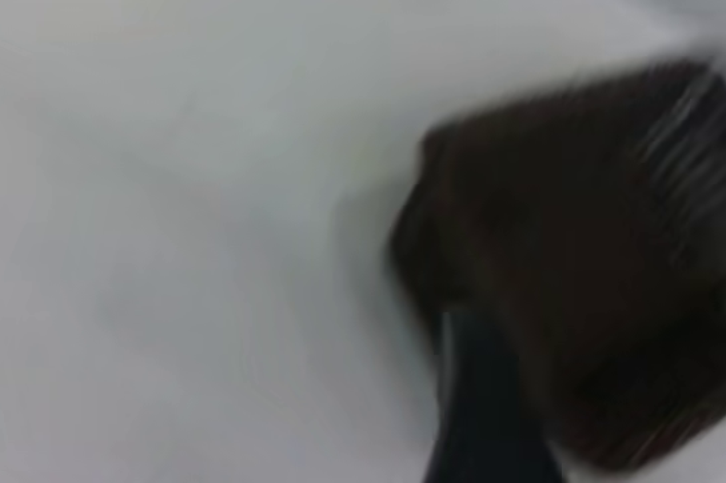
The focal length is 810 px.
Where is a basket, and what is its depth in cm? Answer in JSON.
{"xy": [587, 244], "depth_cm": 57.6}
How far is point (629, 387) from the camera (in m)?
0.529
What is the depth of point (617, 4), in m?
0.748
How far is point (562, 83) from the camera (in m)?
0.668
